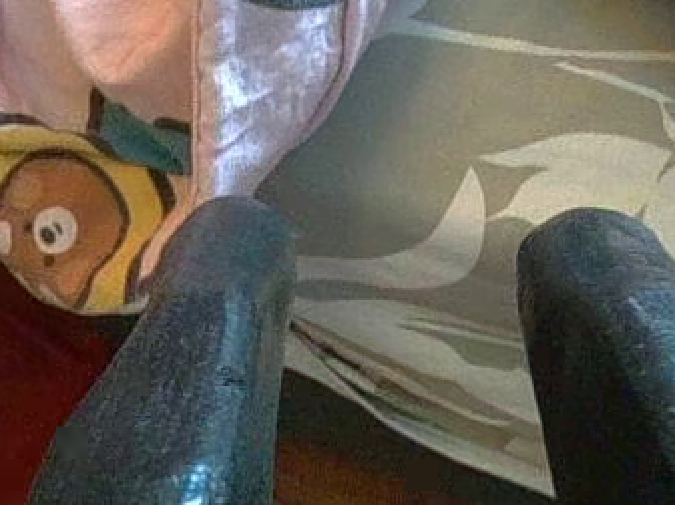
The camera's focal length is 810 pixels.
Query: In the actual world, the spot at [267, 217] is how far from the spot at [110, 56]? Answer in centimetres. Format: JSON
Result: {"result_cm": 11.6}
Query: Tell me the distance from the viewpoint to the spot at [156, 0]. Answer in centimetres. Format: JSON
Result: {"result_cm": 19.7}
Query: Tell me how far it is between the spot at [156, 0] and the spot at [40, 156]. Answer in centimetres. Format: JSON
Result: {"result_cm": 5.6}
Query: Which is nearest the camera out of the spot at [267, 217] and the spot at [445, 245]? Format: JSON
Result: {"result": "spot at [267, 217]"}
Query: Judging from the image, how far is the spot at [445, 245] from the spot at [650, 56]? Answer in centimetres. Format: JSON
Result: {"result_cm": 7.3}
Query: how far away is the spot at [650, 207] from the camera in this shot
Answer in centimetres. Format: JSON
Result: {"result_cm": 20.0}
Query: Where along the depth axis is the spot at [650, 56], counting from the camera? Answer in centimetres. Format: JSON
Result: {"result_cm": 19.6}
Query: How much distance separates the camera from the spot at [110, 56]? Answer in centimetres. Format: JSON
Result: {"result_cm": 19.1}
